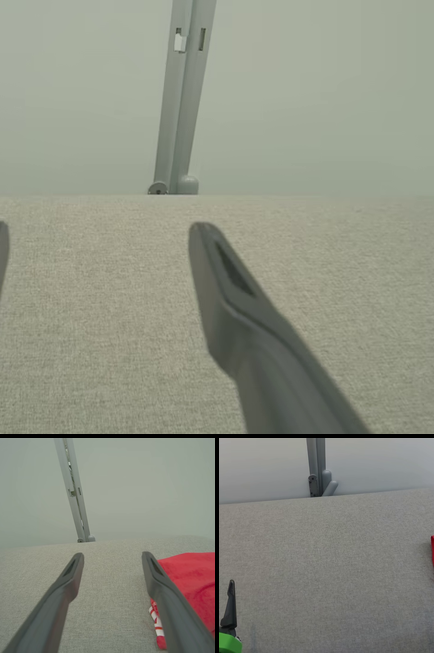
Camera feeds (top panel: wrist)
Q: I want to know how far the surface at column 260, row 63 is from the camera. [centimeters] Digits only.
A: 78.1
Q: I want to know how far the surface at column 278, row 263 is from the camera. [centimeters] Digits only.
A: 40.2
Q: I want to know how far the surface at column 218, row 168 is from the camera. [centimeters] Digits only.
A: 86.0
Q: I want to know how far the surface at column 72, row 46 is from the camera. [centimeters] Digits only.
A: 65.2
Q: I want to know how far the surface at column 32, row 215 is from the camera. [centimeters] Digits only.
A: 40.7
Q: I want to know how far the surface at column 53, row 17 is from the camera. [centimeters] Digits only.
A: 62.3
